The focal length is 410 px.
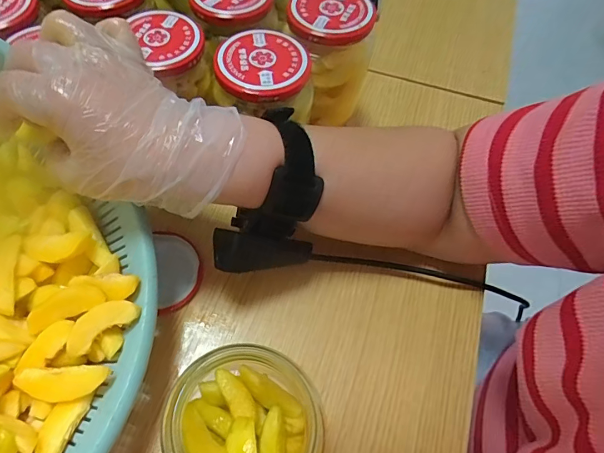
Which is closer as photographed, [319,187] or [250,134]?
[250,134]

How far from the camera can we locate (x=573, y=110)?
0.868 feet

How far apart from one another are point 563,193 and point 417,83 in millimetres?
272

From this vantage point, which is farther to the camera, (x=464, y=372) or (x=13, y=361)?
(x=464, y=372)

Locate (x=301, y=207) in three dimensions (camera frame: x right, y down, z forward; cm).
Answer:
(-0.2, -1.3, 27.1)

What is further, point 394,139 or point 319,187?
point 394,139

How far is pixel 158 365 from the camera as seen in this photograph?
0.297 meters

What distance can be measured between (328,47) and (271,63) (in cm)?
5.8

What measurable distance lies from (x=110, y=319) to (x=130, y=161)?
98 mm

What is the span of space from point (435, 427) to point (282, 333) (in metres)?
0.126

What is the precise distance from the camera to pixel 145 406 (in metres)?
0.280

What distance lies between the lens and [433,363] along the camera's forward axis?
1.070 ft

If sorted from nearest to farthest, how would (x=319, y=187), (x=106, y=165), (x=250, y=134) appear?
(x=106, y=165)
(x=250, y=134)
(x=319, y=187)

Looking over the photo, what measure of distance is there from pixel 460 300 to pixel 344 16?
0.249 m

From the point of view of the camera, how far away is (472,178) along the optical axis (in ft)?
0.975

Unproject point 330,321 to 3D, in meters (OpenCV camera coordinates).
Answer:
(0.021, 0.076, 0.331)

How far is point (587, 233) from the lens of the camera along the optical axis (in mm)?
260

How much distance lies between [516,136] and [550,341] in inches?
5.13

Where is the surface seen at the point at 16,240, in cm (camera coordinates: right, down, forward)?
(-19.0, 1.0, 25.0)

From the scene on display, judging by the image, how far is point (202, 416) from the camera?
0.809 feet

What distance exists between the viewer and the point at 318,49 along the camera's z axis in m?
0.335

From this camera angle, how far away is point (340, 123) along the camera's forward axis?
419 mm

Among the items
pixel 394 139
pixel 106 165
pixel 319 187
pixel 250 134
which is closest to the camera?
pixel 106 165
